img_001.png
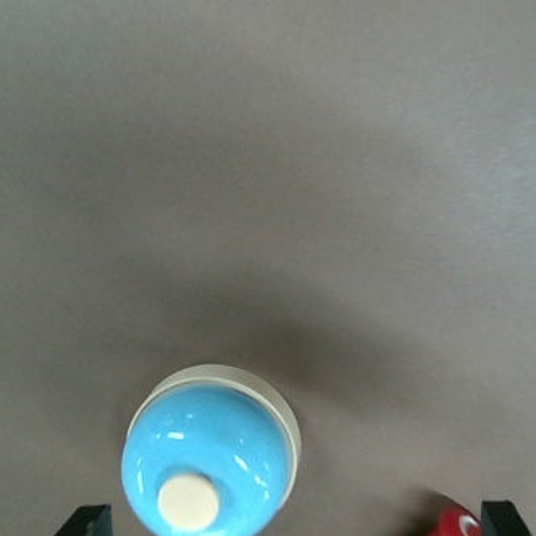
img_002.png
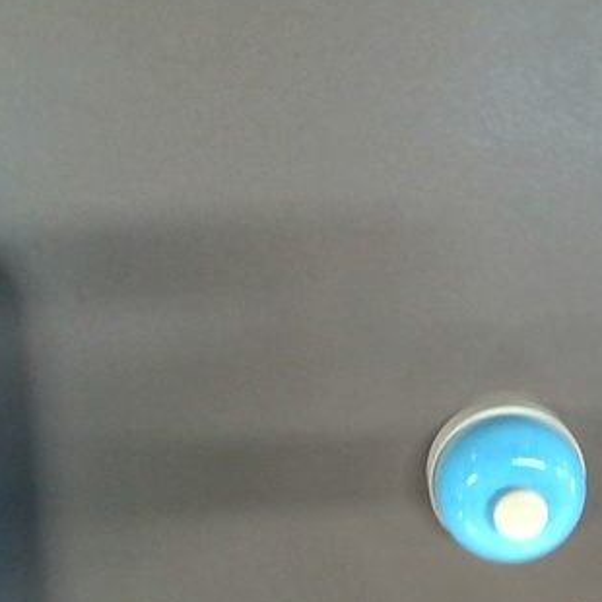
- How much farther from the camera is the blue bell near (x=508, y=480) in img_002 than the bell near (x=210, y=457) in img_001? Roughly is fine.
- 8 cm
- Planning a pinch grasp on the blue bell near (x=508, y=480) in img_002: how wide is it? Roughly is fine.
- about 6 cm
